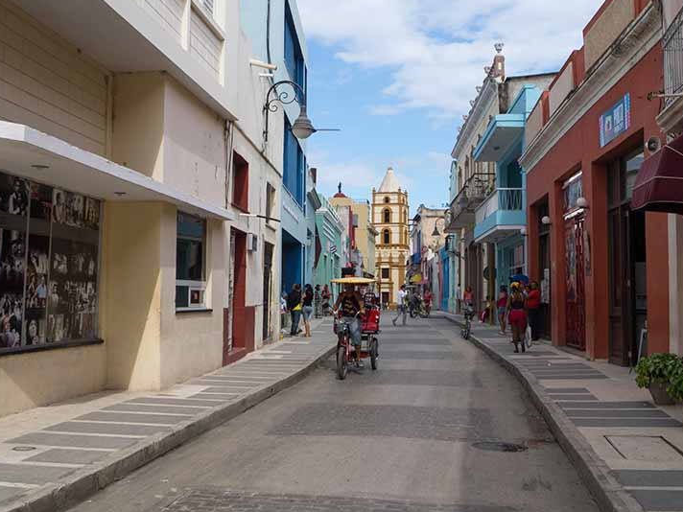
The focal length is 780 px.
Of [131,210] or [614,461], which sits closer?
[614,461]

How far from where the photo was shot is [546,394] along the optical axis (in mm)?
11110

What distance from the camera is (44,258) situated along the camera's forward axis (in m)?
9.90

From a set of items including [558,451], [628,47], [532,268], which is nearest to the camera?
[558,451]

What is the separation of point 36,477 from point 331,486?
2.36 meters

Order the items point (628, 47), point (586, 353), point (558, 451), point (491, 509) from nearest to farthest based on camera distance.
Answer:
1. point (491, 509)
2. point (558, 451)
3. point (628, 47)
4. point (586, 353)

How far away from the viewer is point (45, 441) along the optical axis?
302 inches

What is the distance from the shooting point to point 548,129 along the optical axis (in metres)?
19.7

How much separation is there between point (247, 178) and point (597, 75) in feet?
25.7

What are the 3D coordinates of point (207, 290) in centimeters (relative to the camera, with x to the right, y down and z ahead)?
(-243, 63, 1420)

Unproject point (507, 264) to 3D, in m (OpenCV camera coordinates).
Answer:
(6.68, 0.33, 31.25)

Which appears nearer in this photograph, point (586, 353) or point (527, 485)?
point (527, 485)

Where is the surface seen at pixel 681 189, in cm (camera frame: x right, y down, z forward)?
(369, -72, 841)

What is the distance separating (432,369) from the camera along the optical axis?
634 inches

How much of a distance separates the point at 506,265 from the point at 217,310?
1929cm

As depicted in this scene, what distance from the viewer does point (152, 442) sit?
7.71 meters

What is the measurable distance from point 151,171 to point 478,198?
77.7ft

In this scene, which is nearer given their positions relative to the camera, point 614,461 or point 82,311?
point 614,461

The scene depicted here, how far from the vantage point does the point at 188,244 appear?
1319cm

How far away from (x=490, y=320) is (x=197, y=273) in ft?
69.1

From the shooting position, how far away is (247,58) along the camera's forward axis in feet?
56.5

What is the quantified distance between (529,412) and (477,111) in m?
26.1

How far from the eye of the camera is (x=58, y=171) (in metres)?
8.87
